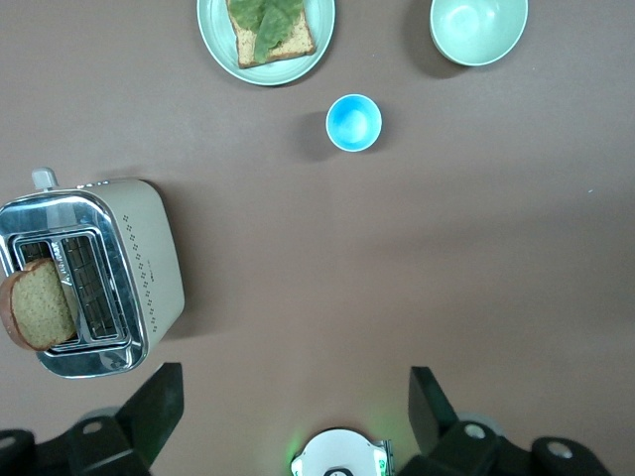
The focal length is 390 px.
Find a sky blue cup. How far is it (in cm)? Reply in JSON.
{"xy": [353, 118], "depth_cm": 58.7}
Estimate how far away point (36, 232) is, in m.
0.47
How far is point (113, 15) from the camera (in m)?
0.57
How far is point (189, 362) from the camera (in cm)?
70.5
